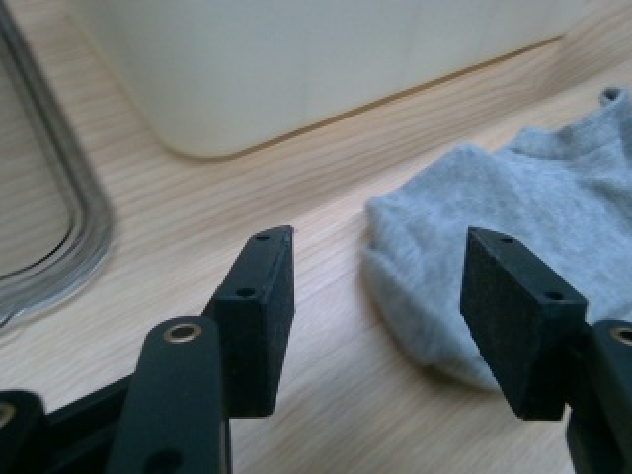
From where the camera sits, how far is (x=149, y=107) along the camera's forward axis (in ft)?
0.562

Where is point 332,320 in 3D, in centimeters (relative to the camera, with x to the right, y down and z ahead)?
(0.5, 2.7, 13.6)

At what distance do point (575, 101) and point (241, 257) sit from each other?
8.89 inches

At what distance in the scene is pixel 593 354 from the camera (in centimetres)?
6.2

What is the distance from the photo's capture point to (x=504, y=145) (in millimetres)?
195

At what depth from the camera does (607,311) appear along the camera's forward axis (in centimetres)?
12.7

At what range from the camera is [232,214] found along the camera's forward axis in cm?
16.3

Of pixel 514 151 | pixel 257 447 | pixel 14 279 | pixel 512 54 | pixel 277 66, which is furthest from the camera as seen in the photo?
pixel 512 54

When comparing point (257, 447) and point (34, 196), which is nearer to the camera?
point (257, 447)

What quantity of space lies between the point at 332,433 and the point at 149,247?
8.7 cm

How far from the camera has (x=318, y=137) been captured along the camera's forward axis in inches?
7.67

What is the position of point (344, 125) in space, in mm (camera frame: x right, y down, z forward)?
(14, -53, 202)

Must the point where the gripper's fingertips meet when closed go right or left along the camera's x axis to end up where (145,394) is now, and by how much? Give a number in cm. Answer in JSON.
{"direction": "left", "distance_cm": 3.7}

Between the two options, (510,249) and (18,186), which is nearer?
(510,249)

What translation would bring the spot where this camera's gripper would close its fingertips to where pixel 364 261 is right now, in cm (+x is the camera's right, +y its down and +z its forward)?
(0.1, 0.1, 3.3)

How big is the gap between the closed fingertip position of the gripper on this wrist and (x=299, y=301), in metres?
0.037

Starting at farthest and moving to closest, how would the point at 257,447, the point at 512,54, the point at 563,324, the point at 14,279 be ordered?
the point at 512,54, the point at 14,279, the point at 257,447, the point at 563,324

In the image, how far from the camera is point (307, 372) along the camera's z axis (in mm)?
125

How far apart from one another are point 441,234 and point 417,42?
100 millimetres

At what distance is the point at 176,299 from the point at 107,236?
0.122ft

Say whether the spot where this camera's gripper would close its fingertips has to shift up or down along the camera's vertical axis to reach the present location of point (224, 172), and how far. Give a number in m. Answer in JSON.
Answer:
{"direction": "up", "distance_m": 0.034}

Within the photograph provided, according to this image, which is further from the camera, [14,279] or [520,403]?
[14,279]

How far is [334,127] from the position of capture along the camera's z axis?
0.200 m

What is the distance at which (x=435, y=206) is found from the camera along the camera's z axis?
16.1 centimetres

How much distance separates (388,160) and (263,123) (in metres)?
0.055

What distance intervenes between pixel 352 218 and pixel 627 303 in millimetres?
95

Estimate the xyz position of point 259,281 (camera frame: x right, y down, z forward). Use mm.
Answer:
(-10, 8, 77)
